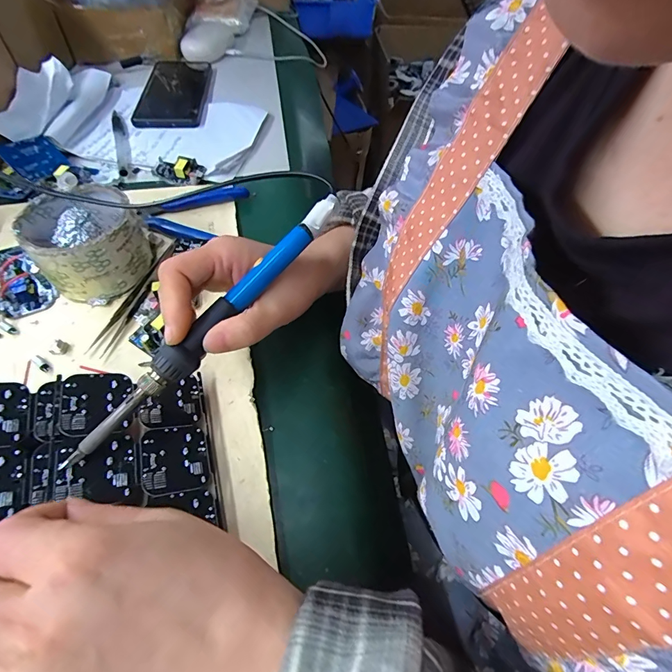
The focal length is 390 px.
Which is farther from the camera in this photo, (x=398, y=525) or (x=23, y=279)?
(x=23, y=279)

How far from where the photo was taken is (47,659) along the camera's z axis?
0.119 meters

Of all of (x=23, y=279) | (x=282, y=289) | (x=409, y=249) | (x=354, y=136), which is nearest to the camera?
(x=409, y=249)

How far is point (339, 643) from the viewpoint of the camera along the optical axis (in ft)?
0.454

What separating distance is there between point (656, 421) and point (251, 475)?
211mm

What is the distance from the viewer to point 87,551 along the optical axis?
13.3 centimetres

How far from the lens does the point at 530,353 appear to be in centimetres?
12.4

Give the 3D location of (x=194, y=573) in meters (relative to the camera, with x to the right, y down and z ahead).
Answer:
(-0.052, 0.086, 0.142)

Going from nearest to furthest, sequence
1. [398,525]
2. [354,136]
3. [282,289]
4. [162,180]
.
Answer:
[282,289], [398,525], [162,180], [354,136]

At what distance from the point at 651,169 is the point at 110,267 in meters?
0.328

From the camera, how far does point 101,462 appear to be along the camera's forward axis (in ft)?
0.712

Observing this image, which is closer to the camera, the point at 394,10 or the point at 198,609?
the point at 198,609

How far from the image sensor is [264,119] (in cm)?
47.0

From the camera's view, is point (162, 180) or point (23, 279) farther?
point (162, 180)

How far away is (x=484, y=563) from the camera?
151 mm

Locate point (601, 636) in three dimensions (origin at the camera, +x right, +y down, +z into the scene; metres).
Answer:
(0.078, 0.088, 0.114)

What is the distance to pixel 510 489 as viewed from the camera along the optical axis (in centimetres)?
13.1

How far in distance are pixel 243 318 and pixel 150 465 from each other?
0.101m

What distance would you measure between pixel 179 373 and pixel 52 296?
0.189 metres

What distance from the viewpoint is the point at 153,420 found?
0.243 m

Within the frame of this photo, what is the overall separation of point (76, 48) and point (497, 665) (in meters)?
0.806

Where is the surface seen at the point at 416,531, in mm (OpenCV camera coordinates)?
(58, 143, 285)

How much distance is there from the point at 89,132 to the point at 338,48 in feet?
3.446
